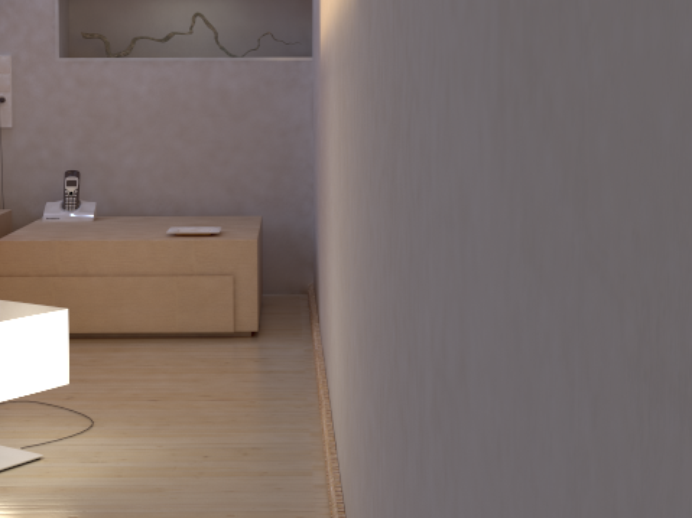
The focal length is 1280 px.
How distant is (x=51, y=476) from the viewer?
2.72 metres

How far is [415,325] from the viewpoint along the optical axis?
1.04m

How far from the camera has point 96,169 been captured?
16.7ft

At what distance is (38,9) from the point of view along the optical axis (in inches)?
197

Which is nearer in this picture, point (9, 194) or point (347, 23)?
point (347, 23)

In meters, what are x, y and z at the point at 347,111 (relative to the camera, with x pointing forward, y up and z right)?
(2.17, 0.25, 0.00)

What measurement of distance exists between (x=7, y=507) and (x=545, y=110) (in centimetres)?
221

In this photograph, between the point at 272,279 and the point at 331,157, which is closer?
the point at 331,157

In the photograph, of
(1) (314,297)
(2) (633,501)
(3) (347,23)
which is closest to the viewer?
(2) (633,501)

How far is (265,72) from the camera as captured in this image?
507 cm

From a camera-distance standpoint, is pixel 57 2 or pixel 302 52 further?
pixel 302 52

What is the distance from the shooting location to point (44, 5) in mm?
4994

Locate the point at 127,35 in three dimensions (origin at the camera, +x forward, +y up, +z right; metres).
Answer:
(5.32, 0.94, -0.92)

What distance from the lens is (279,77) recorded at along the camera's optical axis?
5074mm

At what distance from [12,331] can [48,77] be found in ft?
8.36

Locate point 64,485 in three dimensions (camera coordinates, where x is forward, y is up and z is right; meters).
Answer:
(2.66, -0.47, -0.58)

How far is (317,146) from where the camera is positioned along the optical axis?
4.42 m

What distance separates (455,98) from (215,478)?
205cm

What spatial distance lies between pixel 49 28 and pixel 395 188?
4.07m

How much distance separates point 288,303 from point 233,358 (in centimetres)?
104

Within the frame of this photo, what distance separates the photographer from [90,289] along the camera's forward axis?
4193mm

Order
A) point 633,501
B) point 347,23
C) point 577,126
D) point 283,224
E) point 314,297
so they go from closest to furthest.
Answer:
point 633,501 < point 577,126 < point 347,23 < point 314,297 < point 283,224

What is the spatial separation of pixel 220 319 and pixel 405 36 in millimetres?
3186
